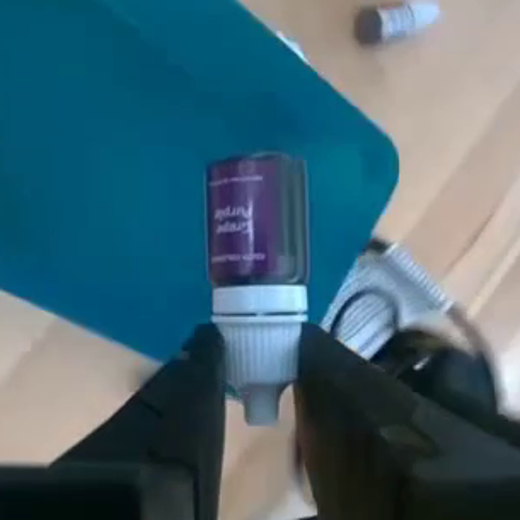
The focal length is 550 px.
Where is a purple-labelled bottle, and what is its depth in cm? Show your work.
Position in the image: (256, 184)
Opposite edges: (257, 154), (257, 423)
Apparent size = 423 - 154 = 269 px
Real size: about 4.8 cm
Distance from the camera = focal length * real size / apparent size = 550 * 4.8 / 269 = 9.8 cm
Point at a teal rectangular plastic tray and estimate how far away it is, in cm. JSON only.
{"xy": [144, 82], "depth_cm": 24.6}
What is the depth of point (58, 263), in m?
0.249
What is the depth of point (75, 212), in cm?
24.7
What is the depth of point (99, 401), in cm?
27.4
